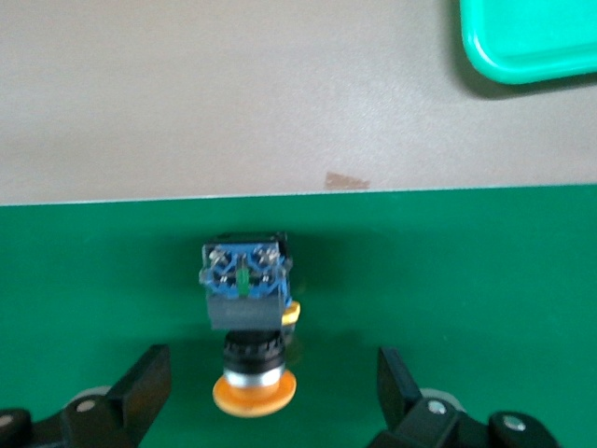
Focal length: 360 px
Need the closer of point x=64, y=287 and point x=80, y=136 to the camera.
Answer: Point x=64, y=287
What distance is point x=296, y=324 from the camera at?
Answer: About 178 millimeters
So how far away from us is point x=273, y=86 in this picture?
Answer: About 239 millimeters
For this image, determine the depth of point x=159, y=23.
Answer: About 242 millimeters
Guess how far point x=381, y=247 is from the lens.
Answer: About 170 millimeters
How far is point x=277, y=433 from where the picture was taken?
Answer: About 185 millimeters
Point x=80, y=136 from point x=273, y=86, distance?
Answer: About 144 millimeters
